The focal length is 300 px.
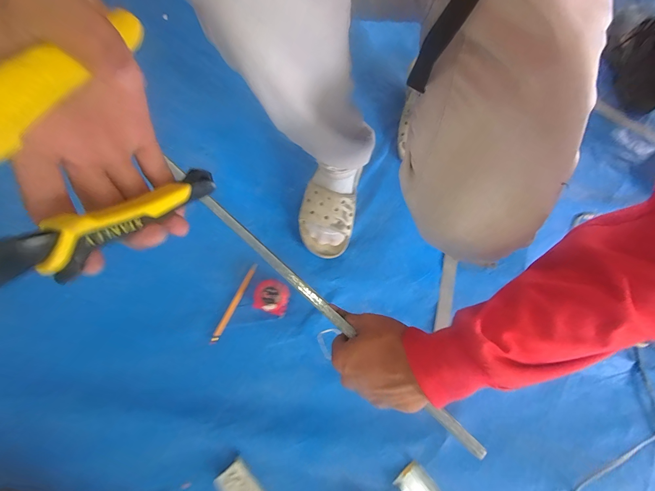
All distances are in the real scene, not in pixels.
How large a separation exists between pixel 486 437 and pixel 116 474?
64.4 cm

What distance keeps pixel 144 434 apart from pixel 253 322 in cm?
26.1

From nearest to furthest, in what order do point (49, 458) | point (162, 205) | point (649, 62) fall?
point (162, 205) → point (49, 458) → point (649, 62)

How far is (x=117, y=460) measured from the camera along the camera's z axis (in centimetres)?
51.2

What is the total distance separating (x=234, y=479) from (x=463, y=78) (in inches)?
26.41

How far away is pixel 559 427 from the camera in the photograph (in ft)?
1.726

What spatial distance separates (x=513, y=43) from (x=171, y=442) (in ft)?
2.421

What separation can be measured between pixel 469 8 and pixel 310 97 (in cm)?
16.9

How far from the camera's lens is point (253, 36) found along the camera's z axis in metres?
0.240

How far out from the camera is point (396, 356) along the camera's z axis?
0.879 feet

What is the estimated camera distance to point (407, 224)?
628mm

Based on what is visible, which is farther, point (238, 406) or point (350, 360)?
point (238, 406)

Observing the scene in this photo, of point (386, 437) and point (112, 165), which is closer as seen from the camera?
point (112, 165)

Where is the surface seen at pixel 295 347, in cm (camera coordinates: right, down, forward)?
(-6.2, 19.7, 57.2)

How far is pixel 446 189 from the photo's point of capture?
264mm

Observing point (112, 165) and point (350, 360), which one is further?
point (350, 360)

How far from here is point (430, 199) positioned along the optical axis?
0.901ft

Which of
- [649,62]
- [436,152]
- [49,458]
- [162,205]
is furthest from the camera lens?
[649,62]

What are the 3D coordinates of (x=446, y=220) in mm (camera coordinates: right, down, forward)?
(106, -22, 265)

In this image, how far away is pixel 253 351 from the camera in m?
0.570

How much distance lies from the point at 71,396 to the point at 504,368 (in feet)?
2.157

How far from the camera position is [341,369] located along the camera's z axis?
294 millimetres

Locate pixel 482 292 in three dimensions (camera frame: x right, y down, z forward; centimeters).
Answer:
(30.3, 9.2, 58.1)
